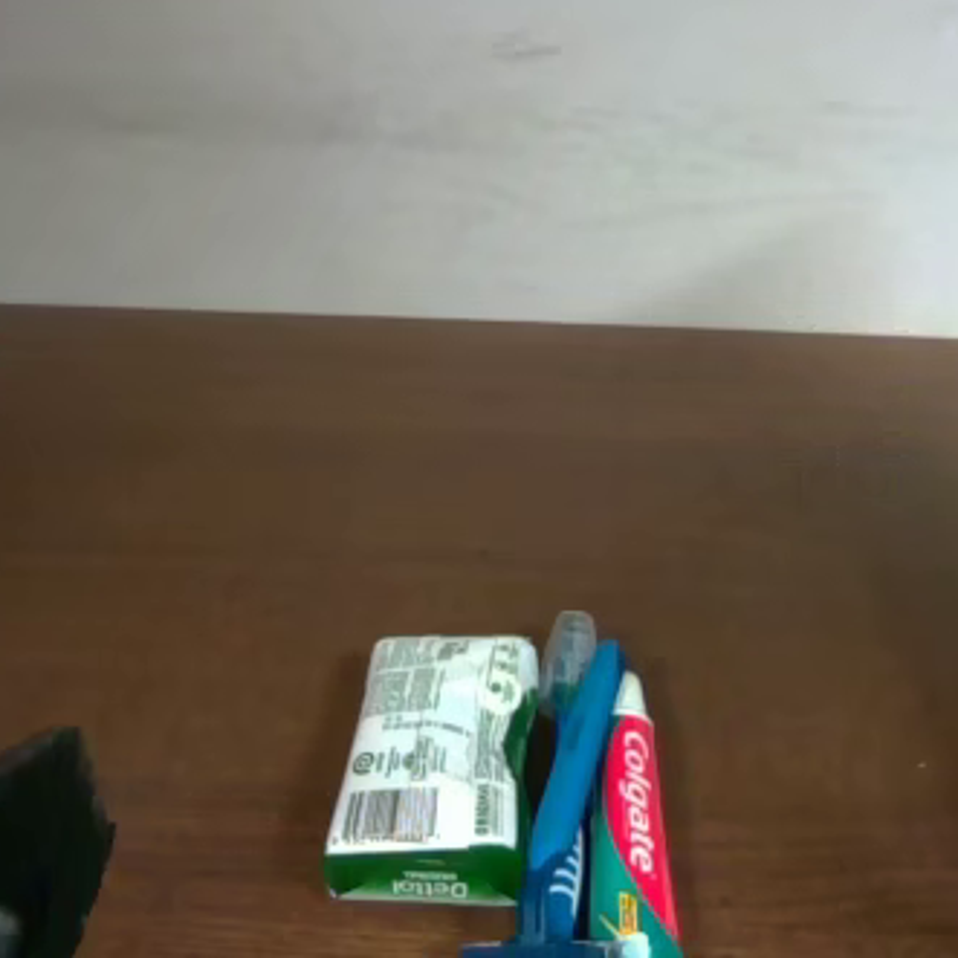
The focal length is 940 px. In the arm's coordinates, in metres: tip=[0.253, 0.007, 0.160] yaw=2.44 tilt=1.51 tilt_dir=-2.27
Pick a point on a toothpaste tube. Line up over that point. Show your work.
Toothpaste tube: pixel (629, 881)
Where the gripper would land: below the picture
Offset right in the picture ≈ 0.023 m
Offset up in the picture ≈ 0.094 m
Picture right, in the arm's axes = (cos(yaw), sin(yaw)) = (cos(2.44), sin(2.44)) = (-0.764, 0.645)
Picture up, in the arm's axes = (-sin(yaw), cos(yaw)) = (-0.645, -0.764)
Move = offset right × picture right + offset up × picture up = 0.023 × (-0.764, 0.645) + 0.094 × (-0.645, -0.764) = (-0.078, -0.057) m
New position = tip + move = (0.253, 0.007) + (-0.078, -0.057) = (0.175, -0.050) m
Distance to move = √((-0.078)² + (-0.057)²) = 0.097 m
Lined up before the move (within 0.02 m)? 0.097 ≥ 0.02, so no
